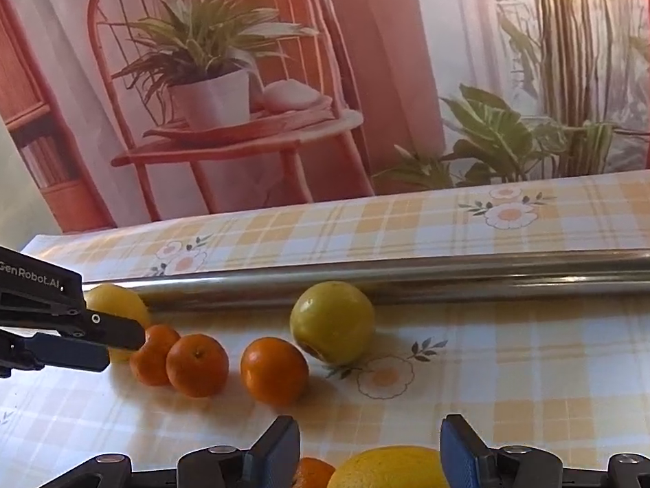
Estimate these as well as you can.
The camera sees the yellow-green fruit located at <332, 319> at a depth of 26.8 centimeters.
To grasp the yellow-green fruit located at <332, 319>, the gripper must open about 4.4 centimeters.
